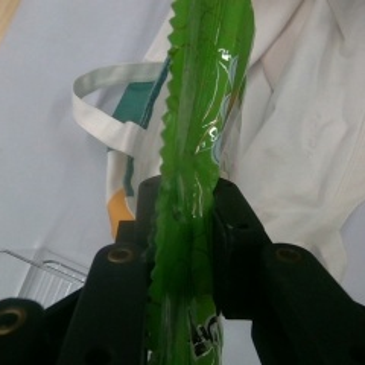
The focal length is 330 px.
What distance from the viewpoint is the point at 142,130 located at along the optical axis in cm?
24.7

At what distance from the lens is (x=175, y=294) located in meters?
0.081

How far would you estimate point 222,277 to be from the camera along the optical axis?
8.0cm

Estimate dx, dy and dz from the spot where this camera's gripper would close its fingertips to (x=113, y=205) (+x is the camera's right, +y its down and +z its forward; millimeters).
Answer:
(-60, 14, 168)

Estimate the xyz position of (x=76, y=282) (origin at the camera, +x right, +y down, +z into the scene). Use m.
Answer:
(-0.107, 0.101, 0.323)

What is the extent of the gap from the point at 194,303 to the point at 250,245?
0.021 metres

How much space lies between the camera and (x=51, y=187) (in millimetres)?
341

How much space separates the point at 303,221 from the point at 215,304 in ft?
0.786

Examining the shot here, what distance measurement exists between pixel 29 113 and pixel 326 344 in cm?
37.4

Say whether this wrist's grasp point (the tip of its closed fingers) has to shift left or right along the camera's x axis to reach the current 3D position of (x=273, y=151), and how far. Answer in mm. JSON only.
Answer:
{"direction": "right", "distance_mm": 77}

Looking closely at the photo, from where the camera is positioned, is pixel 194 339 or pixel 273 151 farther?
pixel 273 151

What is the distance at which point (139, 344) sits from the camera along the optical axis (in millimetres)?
49

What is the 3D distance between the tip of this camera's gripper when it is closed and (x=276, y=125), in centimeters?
20.4

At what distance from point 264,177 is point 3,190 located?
26.8 centimetres

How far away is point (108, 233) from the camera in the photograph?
0.333 m

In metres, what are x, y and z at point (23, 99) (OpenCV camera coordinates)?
(-0.181, -0.094, 0.357)

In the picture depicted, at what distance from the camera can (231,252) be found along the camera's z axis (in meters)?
0.077

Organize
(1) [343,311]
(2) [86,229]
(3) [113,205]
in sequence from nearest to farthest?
1. (1) [343,311]
2. (3) [113,205]
3. (2) [86,229]

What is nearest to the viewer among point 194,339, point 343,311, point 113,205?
point 343,311

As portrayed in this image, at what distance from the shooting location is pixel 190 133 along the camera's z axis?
86 mm

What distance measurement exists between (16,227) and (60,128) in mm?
117

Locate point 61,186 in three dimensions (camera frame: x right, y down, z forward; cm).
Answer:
(-12.9, 0.4, 34.1)

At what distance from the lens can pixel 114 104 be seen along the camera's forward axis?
35.7cm

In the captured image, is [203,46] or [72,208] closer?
[203,46]

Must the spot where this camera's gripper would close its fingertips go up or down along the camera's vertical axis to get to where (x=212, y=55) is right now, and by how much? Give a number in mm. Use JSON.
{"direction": "up", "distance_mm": 40}

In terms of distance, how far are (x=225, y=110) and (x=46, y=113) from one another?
0.318 metres

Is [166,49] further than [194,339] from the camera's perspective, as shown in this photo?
Yes
